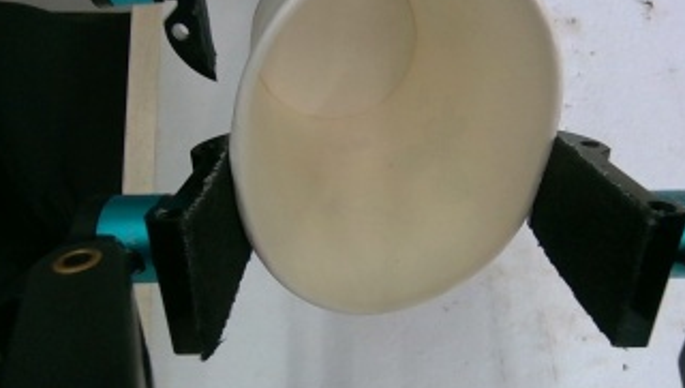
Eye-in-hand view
Of the spot at (377, 185) and the spot at (489, 352), which sits deeper in the scene? Answer: the spot at (489, 352)
Would you say the spot at (386, 63) is behind the spot at (523, 9), depth-wise, from the camera's view? Answer: yes
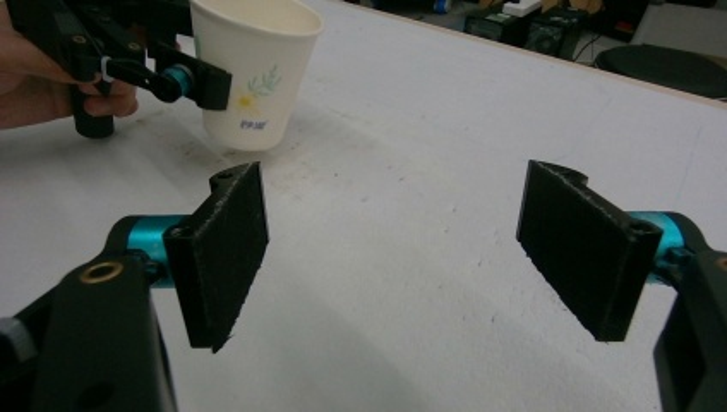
Of the spot at (419, 285) and the spot at (26, 133), which sits deeper in the scene? Answer: the spot at (26, 133)
Would you say the spot at (343, 309) is behind the spot at (393, 381), depth-wise, from the camera's view? Answer: yes
